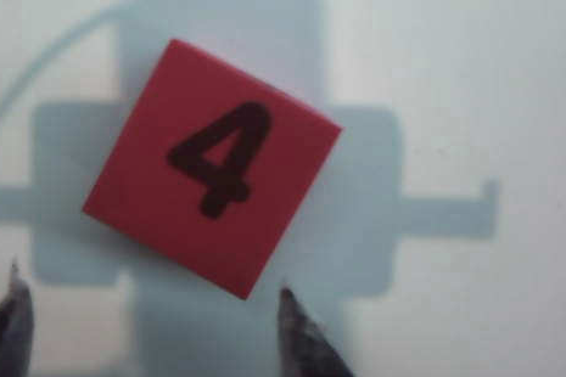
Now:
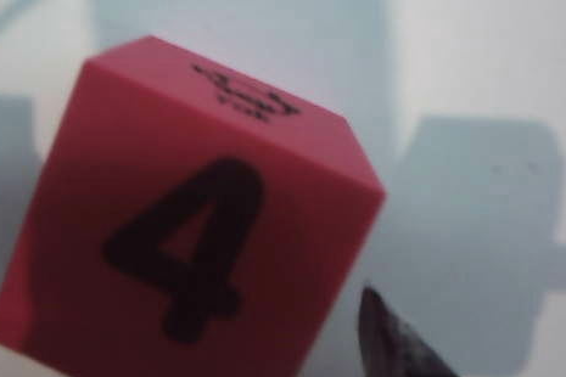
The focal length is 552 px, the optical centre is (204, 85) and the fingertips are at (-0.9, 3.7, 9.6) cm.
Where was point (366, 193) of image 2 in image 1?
[331, 128]
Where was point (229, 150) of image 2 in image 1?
[253, 97]
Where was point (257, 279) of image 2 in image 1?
[261, 178]
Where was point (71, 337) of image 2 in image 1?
[140, 213]
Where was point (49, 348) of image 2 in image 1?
[126, 219]
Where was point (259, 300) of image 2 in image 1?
[261, 192]
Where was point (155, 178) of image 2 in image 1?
[205, 112]
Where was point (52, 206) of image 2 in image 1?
[138, 128]
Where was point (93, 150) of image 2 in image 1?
[168, 94]
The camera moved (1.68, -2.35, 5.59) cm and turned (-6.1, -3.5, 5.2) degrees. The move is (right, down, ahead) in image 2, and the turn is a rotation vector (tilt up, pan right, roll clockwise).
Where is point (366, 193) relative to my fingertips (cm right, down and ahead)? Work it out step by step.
Match in image 1: (331, 128)
Lens distortion: small
Without the rotation = (331, 128) rotated by (6.1, 3.5, -5.2) degrees = (368, 56)
Shift in y = 56 - 193 = -137 px
Pixels from centre = 56 - 85 = -29 px
Depth = (focal length * move down - pixels from centre * move ahead) / shift = (552 * (-2.35) - (-29) * 5.59) / (-137) = (-1297.2 - (-162.11)) / (-137) = -1135.09 / (-137) = 8.3 cm
Right of the camera = (x - centre x) * depth / focal length = (366 - 204) * 8.3 / 552 = 2.4 cm
Down from the camera = (y - centre y) * depth / focal length = (193 - 85) * 8.3 / 552 = 1.6 cm
From the fingertips = (right, down, depth) - fingertips = (2.4, 1.6, 8.3) - (-0.9, 3.7, 9.6) = (3.3, -2.1, -1.3) cm
Would closing now pinch that exact spot? no
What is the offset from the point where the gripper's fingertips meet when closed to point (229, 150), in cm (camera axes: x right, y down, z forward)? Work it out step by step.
Match in image 1: (253, 97)
Lens distortion: small
Without the rotation = (253, 97) rotated by (6.1, 3.5, -5.2) degrees = (286, 32)
Shift in y = 32 - 150 = -118 px
Pixels from centre = 32 - 85 = -53 px
Depth = (focal length * move down - pixels from centre * move ahead) / shift = (552 * (-2.35) - (-53) * 5.59) / (-118) = (-1297.2 - (-296.27)) / (-118) = -1000.93 / (-118) = 8.5 cm
Right of the camera = (x - centre x) * depth / focal length = (229 - 204) * 8.5 / 552 = 0.4 cm
Down from the camera = (y - centre y) * depth / focal length = (150 - 85) * 8.5 / 552 = 1.0 cm
From the fingertips = (right, down, depth) - fingertips = (0.4, 1.0, 8.5) - (-0.9, 3.7, 9.6) = (1.3, -2.7, -1.1) cm
Would closing now pinch that exact spot? no
